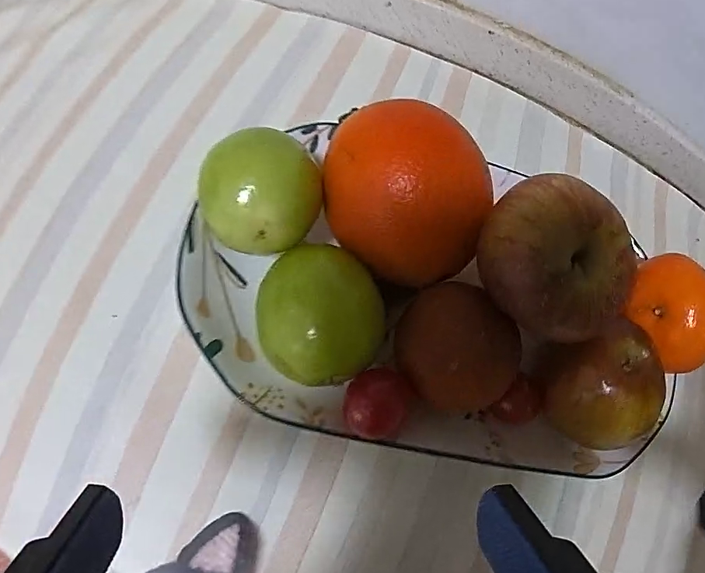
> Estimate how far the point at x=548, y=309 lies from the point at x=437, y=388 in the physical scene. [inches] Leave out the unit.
2.2
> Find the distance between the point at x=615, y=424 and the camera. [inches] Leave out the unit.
7.3
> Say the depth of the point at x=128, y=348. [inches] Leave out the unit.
8.4
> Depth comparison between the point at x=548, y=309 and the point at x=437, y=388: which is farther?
point at x=437, y=388
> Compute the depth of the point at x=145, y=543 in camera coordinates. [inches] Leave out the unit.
7.1
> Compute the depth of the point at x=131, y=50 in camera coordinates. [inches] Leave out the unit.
11.3
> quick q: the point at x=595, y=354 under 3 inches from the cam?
No.
